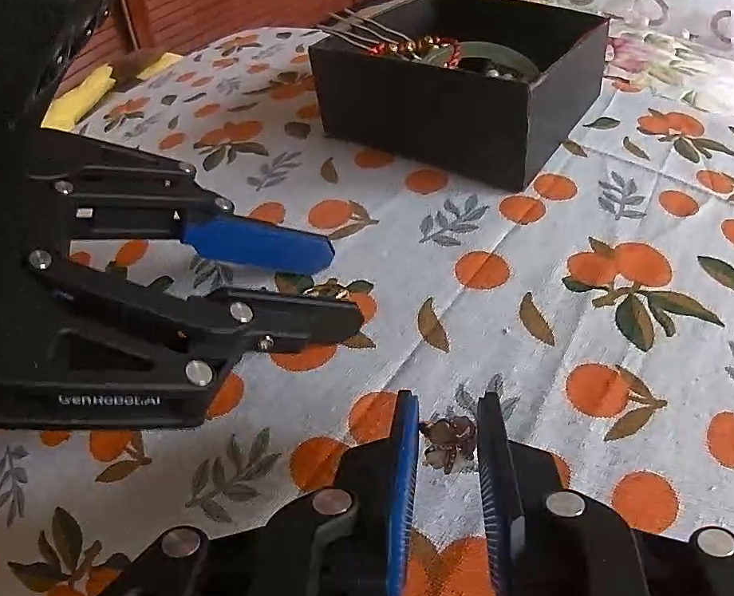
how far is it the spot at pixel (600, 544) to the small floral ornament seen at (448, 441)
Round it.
roughly 0.08 m
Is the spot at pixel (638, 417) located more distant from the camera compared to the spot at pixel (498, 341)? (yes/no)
no
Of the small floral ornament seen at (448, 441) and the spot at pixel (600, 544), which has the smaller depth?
the spot at pixel (600, 544)
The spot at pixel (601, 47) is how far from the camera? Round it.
roughly 0.23 m
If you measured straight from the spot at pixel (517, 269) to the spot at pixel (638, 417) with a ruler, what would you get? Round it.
roughly 0.08 m
